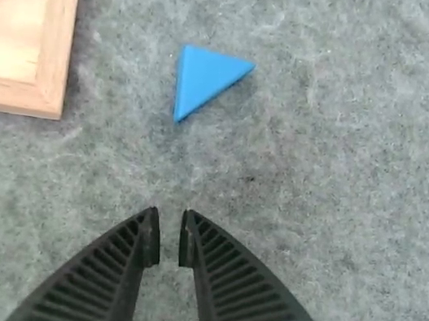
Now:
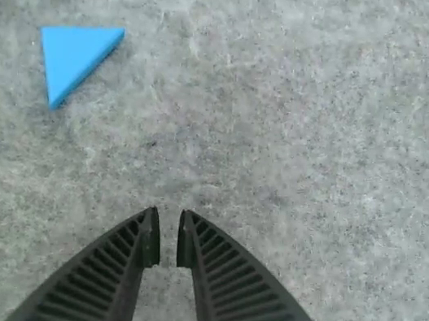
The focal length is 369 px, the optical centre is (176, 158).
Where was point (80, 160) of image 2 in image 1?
[187, 177]
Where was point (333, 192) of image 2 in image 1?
[401, 271]
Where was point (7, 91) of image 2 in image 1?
[138, 94]
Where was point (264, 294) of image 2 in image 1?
on the gripper
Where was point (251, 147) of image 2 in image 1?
[338, 206]
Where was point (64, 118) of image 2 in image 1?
[183, 133]
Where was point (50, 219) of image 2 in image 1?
hidden
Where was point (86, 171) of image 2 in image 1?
[189, 189]
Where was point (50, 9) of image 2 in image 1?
[192, 28]
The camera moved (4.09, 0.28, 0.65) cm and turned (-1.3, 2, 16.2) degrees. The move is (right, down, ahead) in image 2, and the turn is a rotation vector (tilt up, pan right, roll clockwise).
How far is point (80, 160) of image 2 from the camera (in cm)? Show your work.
Match in image 1: (187, 177)
Lens distortion: small
Corrected for the turn = (187, 177) rotated by (1.3, -2, -16.2) degrees = (178, 167)
Disparity in x = 178 − 80 = 98 px
Pixels from centre = 178 − 176 = 2 px
Depth = (focal length × move right − pixels from centre × move ahead) ÷ disparity = (369 × 4.09 − 2 × 0.65) ÷ 98 = (1509.21 − 1.3) ÷ 98 = 1507.91 ÷ 98 = 15.4 cm
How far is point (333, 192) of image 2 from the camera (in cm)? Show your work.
Match in image 1: (401, 271)
Lens distortion: small
Corrected for the turn = (401, 271) rotated by (1.3, -2, -16.2) degrees = (403, 196)
Disparity in x = 403 − 333 = 70 px
Pixels from centre = 403 − 176 = 227 px
Depth = (focal length × move right − pixels from centre × move ahead) ÷ disparity = (369 × 4.09 − 227 × 0.65) ÷ 70 = (1509.21 − 147.55) ÷ 70 = 1361.66 ÷ 70 = 19.5 cm
